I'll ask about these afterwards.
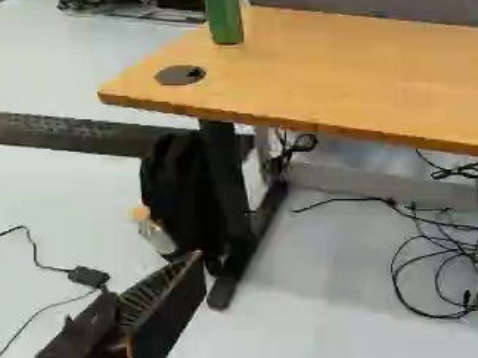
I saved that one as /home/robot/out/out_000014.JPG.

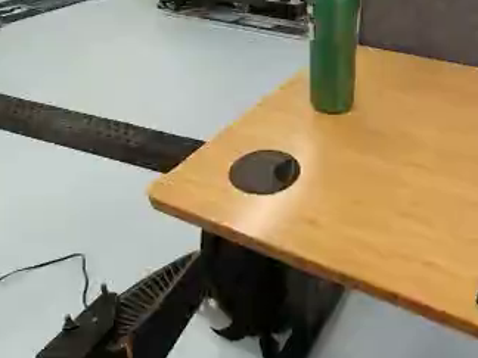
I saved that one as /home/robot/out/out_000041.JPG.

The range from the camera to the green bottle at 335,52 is 511 mm.
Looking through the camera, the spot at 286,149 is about 522 mm away.
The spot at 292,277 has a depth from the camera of 848 mm.
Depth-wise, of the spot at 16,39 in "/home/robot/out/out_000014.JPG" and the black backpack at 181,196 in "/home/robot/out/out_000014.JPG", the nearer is the black backpack at 181,196 in "/home/robot/out/out_000014.JPG".
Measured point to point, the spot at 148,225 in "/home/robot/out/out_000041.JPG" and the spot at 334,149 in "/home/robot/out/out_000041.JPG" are 1110 mm apart.
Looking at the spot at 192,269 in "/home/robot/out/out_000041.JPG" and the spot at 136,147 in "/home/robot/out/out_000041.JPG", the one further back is the spot at 136,147 in "/home/robot/out/out_000041.JPG".
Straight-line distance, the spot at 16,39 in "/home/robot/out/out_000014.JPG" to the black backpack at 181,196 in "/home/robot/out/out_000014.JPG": 2931 mm.
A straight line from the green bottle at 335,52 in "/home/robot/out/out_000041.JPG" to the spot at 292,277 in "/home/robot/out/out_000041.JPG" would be 547 mm long.
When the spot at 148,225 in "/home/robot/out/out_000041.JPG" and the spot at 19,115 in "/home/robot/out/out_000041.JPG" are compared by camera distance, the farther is the spot at 19,115 in "/home/robot/out/out_000041.JPG".
